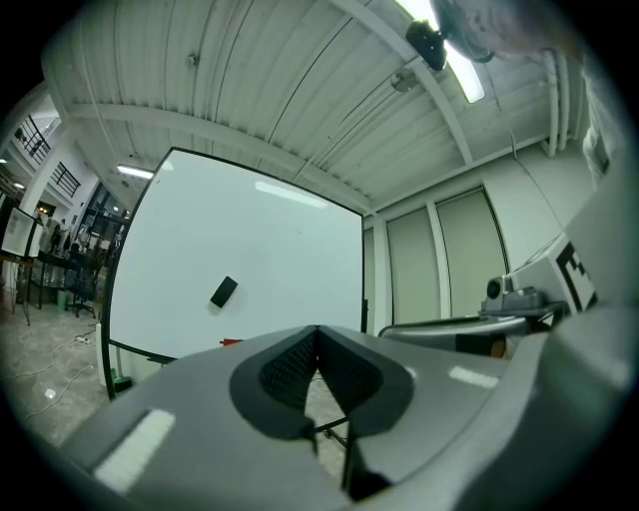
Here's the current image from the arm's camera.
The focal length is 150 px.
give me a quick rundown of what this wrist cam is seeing The gripper's jaws are at the bottom of the frame, pointing toward a large whiteboard. The room has a ribbed ceiling with strip lights, and an open area with desks and people in the background on the left. Part of a person is visible at the top right.
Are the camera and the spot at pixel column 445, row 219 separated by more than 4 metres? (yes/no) No
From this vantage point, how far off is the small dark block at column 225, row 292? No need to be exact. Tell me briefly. Close to 0.4 metres.
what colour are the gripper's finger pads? Black
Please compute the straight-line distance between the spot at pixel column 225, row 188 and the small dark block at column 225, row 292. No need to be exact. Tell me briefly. Straight line: 0.4 metres.
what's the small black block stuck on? The whiteboard
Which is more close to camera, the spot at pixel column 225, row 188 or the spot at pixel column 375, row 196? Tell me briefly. The spot at pixel column 225, row 188 is closest.
